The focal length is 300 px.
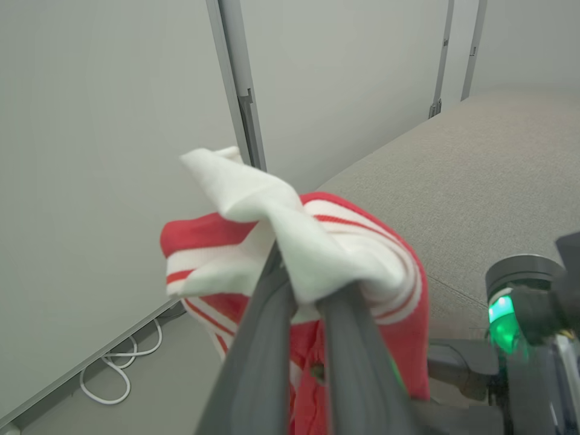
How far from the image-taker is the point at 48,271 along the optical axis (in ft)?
1.81

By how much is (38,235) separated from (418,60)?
1322 mm

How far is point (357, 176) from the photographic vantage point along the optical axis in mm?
605

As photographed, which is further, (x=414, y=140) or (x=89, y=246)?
(x=414, y=140)

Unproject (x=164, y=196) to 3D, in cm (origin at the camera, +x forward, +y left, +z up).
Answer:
(65.2, 26.6, 4.5)

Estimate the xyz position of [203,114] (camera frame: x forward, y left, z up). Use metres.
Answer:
(0.642, 0.184, 0.222)

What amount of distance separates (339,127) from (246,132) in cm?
36.2

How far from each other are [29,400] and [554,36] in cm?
180.0

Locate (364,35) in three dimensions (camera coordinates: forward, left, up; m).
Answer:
(0.879, -0.233, 0.569)

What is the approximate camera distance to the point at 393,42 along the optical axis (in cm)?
98.4

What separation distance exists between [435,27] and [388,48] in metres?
0.36

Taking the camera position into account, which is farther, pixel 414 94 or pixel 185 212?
pixel 414 94

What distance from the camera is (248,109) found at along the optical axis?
0.71m

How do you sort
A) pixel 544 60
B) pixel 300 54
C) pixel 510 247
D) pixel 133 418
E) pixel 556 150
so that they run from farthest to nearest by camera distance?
pixel 544 60 → pixel 300 54 → pixel 133 418 → pixel 556 150 → pixel 510 247

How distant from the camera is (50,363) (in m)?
0.61

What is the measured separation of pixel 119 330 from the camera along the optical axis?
2.273 feet

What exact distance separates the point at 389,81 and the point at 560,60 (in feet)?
2.02

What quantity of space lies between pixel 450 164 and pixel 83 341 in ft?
2.75

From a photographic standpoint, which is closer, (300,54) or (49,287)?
(49,287)

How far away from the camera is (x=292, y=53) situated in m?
0.73

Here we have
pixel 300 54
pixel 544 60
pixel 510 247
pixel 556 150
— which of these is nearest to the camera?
pixel 510 247

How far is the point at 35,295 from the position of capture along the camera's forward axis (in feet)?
1.81

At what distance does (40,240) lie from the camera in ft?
1.72
